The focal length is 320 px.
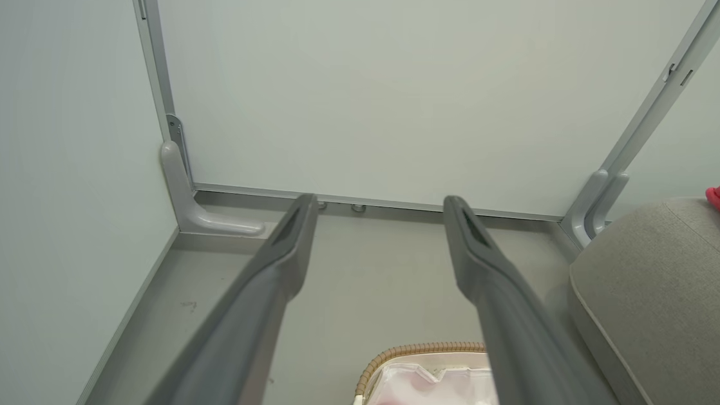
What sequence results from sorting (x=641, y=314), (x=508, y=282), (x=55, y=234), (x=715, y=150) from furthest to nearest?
(x=715, y=150)
(x=641, y=314)
(x=55, y=234)
(x=508, y=282)

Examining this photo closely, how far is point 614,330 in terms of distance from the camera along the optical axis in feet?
1.603

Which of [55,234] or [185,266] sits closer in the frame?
[55,234]

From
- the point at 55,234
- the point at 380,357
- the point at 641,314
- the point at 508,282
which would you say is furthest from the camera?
the point at 641,314

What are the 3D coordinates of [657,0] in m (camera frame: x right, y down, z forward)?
(0.539, -0.365, 0.498)

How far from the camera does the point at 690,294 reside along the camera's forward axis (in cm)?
38.9

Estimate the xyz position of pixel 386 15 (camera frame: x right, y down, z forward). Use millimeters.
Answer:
(44, -314, 503)

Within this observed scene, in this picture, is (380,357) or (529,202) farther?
(529,202)

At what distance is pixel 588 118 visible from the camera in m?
0.641

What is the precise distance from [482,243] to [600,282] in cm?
59.5

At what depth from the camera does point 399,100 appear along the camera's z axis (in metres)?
0.599

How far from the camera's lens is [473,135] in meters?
0.655

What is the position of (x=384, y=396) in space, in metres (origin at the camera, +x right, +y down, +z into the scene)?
(0.032, 0.248, 0.404)

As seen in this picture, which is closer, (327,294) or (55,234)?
(55,234)

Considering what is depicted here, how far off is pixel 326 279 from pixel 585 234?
67.2 centimetres

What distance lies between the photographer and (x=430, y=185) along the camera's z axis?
73.2 cm

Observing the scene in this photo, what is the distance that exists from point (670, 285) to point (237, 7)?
0.773 metres

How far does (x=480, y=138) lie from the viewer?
2.165 ft

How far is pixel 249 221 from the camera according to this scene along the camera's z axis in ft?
2.046

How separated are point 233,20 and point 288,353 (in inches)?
21.99

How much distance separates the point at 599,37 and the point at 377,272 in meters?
0.635

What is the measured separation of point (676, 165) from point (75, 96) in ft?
3.853

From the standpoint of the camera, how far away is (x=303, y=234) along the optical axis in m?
0.088
